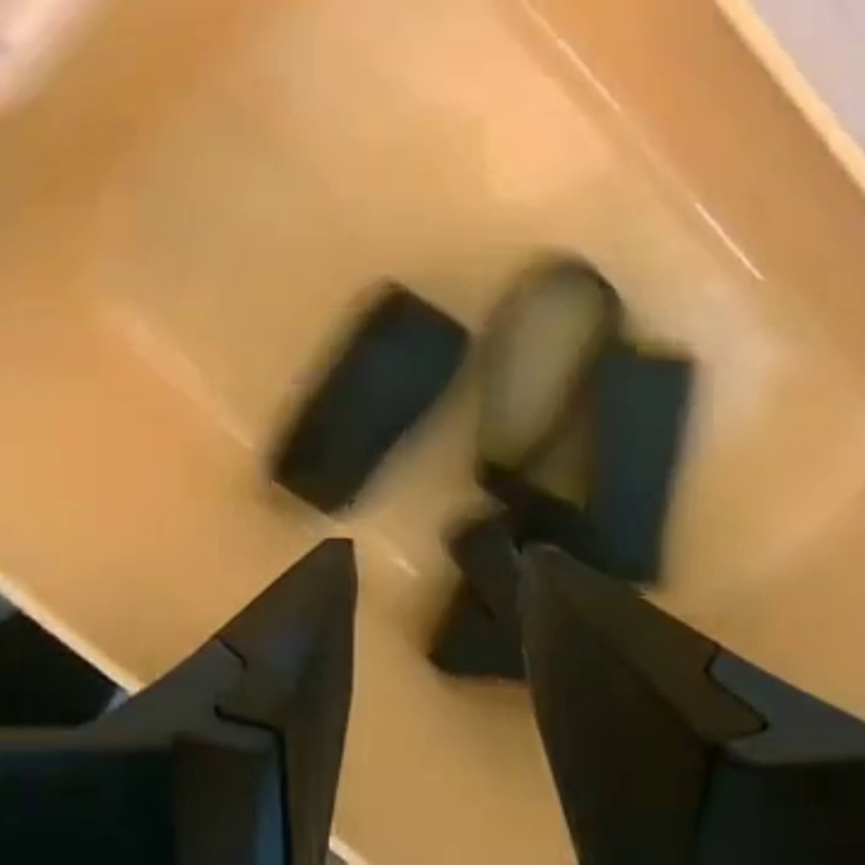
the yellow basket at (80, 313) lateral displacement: 7.7 cm to the left
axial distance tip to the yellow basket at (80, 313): 7.9 cm
